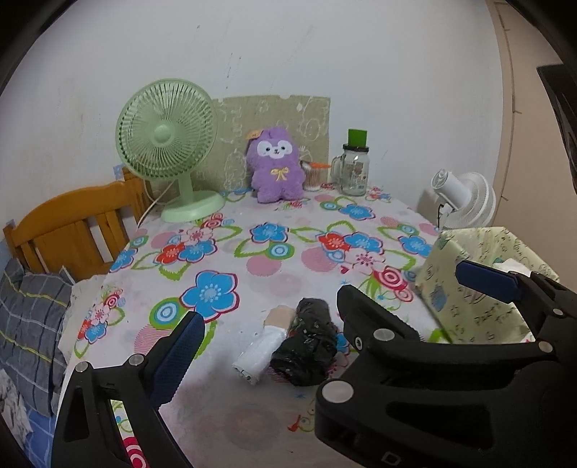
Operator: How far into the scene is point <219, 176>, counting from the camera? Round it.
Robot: 24 in.
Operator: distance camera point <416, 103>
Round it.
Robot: 23 in.
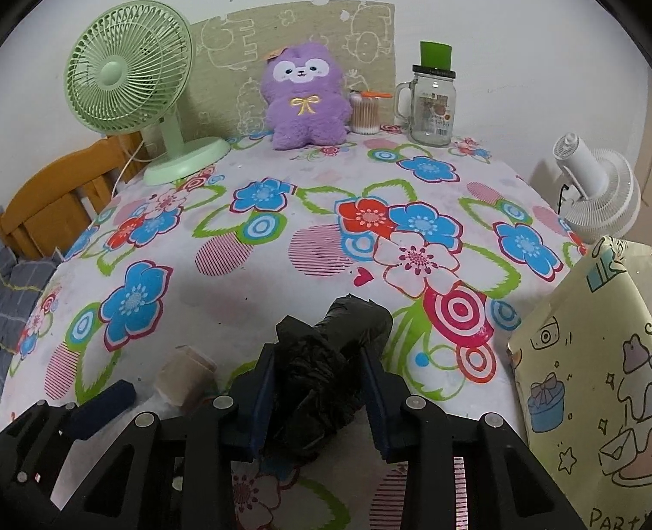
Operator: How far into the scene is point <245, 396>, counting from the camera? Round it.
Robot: 3 in.
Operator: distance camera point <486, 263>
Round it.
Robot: 8 in.
